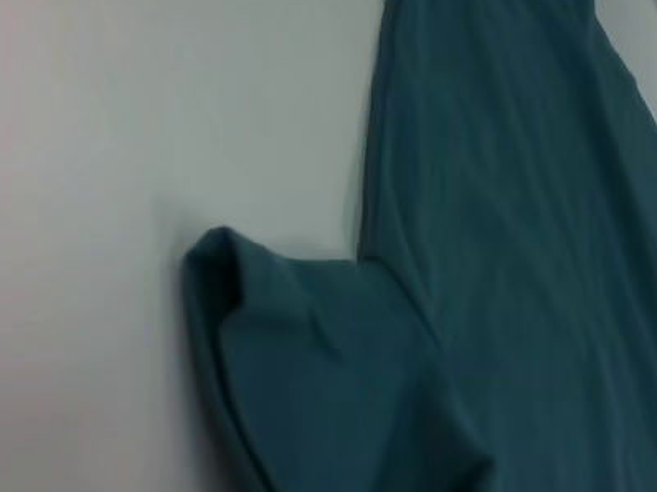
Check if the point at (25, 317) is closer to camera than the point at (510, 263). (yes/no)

yes

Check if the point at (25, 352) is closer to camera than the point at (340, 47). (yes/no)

yes

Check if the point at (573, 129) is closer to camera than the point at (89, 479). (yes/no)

no

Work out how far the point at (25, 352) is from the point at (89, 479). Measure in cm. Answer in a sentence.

That's roughly 2.5 centimeters.

